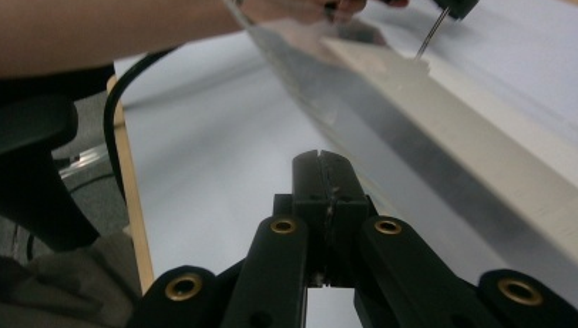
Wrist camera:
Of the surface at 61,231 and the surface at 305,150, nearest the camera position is the surface at 305,150.
